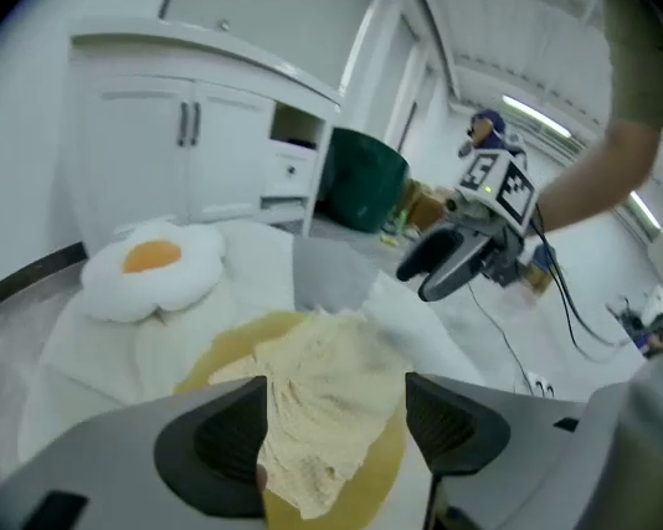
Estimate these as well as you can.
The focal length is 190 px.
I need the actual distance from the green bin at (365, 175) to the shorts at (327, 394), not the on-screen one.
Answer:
Approx. 134.2 cm.
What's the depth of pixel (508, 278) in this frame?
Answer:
Approx. 19.0 cm.
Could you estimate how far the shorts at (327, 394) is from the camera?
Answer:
Approx. 20.3 cm.
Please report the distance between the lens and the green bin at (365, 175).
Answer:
Approx. 125.9 cm.
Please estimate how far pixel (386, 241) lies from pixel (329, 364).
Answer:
Approx. 144.0 cm.
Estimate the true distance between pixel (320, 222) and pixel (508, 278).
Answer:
Approx. 138.9 cm.
